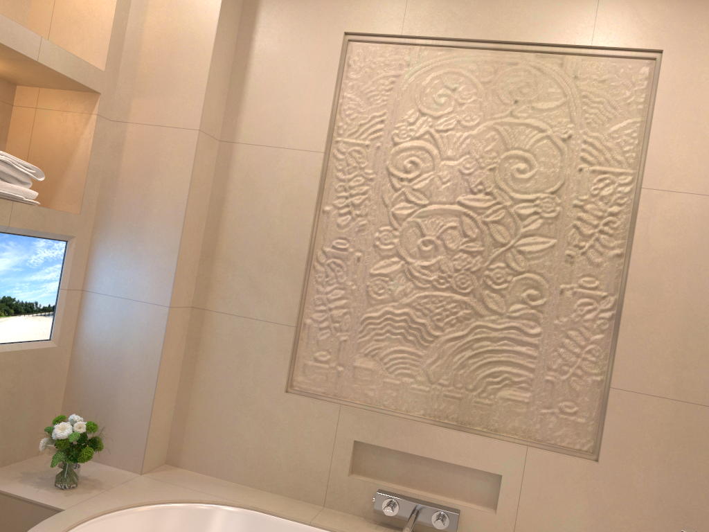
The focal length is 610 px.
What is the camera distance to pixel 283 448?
7.22 ft

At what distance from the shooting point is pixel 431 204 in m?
2.15

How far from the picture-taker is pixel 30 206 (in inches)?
78.0

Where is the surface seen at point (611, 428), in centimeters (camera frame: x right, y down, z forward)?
(81, 51, 193)

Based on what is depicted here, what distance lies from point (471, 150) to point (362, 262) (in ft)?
1.78

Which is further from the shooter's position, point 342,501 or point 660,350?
point 342,501

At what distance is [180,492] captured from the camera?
207 centimetres

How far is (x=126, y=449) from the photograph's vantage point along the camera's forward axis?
2.19m

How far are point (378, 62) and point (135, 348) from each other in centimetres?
135

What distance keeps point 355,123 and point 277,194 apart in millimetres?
383

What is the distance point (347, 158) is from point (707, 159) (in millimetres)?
1168

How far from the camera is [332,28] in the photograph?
225cm

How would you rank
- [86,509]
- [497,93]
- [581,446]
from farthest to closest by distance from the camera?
[497,93] → [581,446] → [86,509]

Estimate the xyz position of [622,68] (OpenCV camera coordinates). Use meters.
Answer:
(0.88, -0.65, 2.01)

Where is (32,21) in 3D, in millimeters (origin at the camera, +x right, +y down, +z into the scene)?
(-1211, -919, 2311)

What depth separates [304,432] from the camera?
218cm

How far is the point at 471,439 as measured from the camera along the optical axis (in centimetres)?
204

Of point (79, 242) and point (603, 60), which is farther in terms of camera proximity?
point (79, 242)

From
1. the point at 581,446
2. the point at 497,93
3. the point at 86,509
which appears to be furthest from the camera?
the point at 497,93

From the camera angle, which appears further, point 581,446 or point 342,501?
point 342,501

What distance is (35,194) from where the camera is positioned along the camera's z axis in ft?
6.62

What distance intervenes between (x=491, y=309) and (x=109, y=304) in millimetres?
1370

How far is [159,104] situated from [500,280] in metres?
1.37
